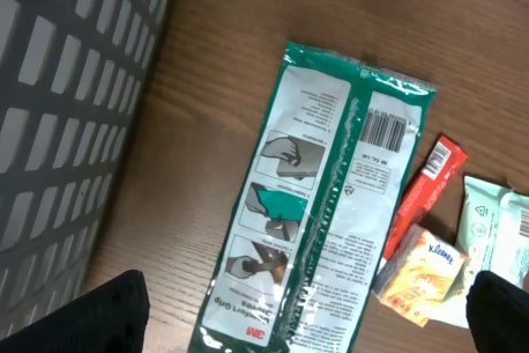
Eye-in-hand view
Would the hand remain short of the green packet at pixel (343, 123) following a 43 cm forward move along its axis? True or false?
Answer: False
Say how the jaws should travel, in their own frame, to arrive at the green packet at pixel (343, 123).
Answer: Move the gripper 3.2 cm right, 4.5 cm down and 23.5 cm forward.
